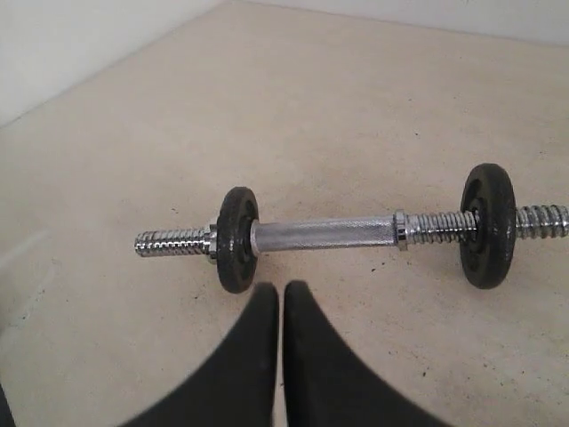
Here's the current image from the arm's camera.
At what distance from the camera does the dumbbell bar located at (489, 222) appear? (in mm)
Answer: 287
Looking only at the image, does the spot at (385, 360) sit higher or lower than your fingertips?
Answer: lower
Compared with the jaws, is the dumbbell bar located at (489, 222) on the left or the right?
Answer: right
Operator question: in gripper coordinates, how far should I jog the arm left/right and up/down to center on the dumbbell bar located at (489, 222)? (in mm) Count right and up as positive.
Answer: (137, -46)
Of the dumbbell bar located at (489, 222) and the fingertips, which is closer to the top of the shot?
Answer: the dumbbell bar located at (489, 222)
